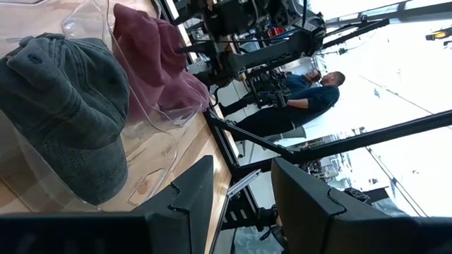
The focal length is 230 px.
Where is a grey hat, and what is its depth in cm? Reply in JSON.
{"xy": [65, 85], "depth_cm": 19.8}
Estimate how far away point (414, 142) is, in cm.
393.4
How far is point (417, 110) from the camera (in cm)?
383.3
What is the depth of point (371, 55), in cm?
452.0
